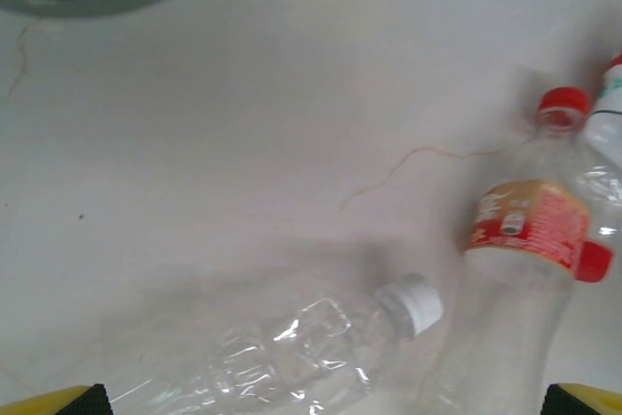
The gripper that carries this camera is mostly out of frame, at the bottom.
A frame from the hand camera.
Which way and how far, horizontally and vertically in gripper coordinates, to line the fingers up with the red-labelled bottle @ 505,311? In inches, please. Right: 4.2 inches / down: 2.9 inches
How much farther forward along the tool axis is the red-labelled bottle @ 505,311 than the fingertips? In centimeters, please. 14.3 centimeters
